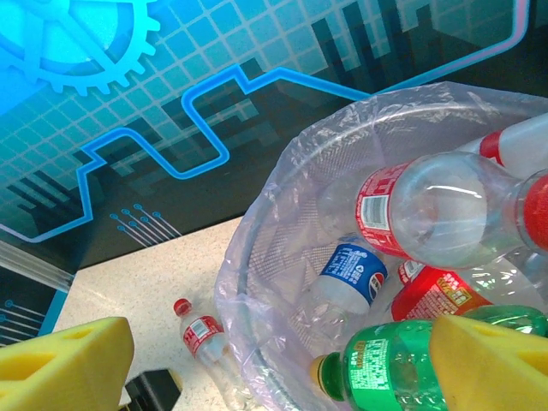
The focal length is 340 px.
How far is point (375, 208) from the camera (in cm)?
20.5
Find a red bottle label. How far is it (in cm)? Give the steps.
Position in the image: (204, 327)
Endpoints: (186, 345), (215, 320)
Span in pixels = √((215 - 186)² + (345 - 320)²) = 38 px
Actual span ≈ 5.9 cm
Distance = focal length · actual span / span in pixels = 340 · 5.9 / 38 = 52.8 cm
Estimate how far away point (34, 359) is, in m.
0.070
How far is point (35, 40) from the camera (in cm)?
45.8
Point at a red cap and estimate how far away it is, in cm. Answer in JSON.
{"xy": [181, 307], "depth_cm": 61.4}
